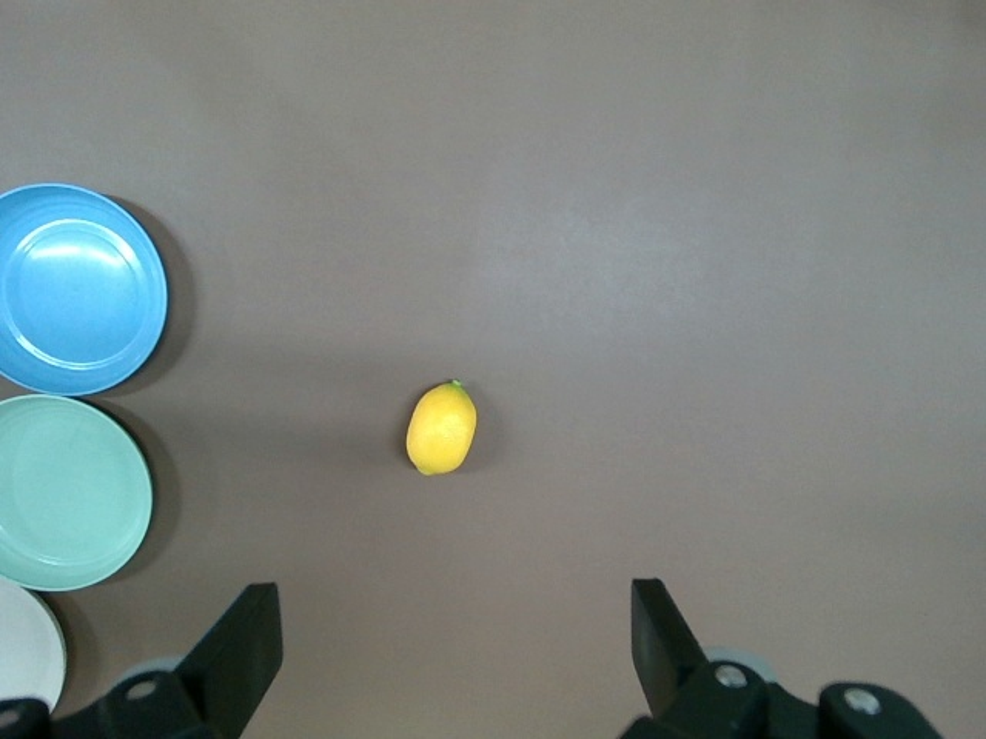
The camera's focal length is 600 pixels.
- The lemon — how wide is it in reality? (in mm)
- 60 mm.
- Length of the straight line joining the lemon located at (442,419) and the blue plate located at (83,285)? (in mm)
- 376 mm.
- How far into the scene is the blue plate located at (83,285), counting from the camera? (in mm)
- 574 mm.
